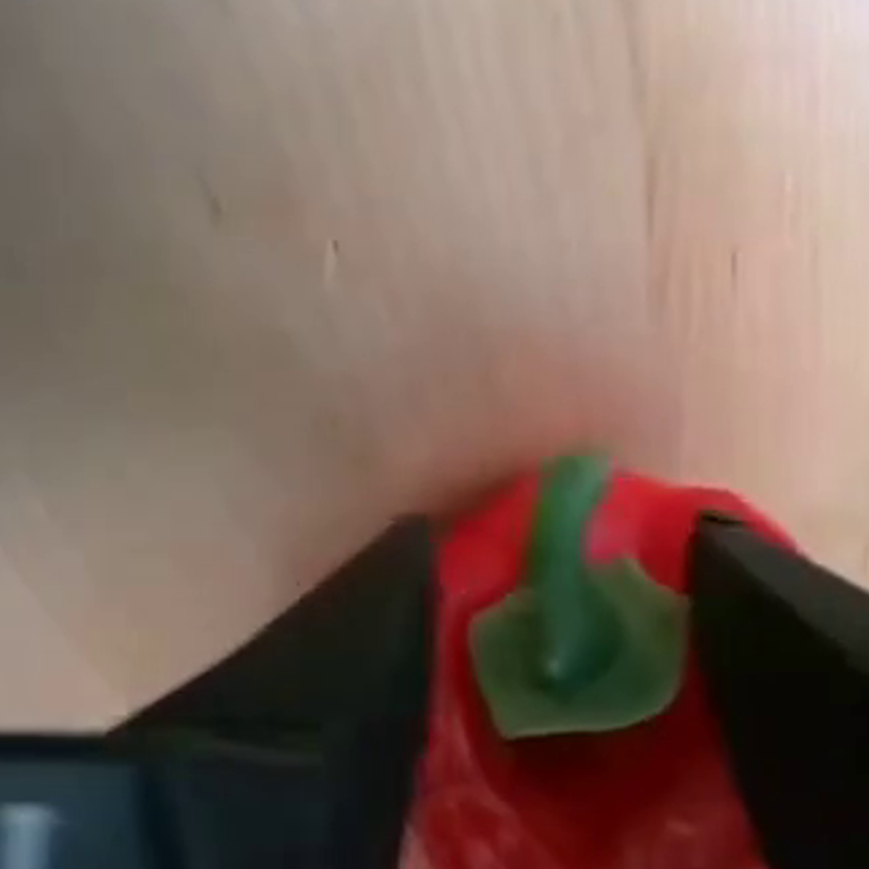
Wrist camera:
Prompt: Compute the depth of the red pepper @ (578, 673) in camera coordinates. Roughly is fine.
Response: 10 cm

